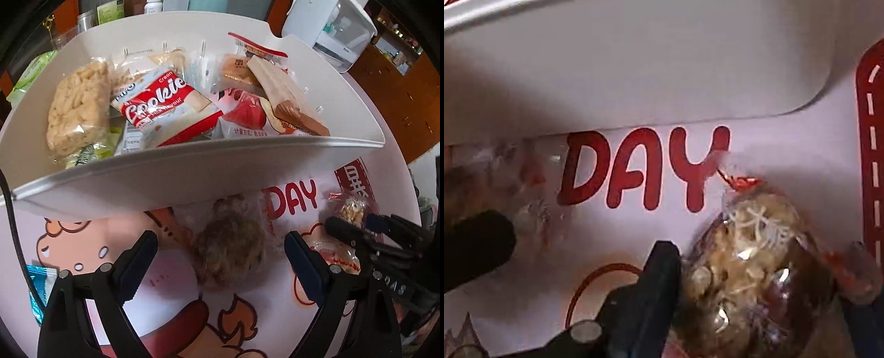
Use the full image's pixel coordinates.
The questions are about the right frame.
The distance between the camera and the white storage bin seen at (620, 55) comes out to 105 millimetres.
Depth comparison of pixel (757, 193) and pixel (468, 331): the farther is pixel (468, 331).
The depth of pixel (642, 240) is 146 millimetres.
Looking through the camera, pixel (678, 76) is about 115 millimetres away.
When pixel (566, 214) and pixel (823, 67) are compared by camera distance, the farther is pixel (566, 214).
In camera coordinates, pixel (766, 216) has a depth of 99 millimetres.
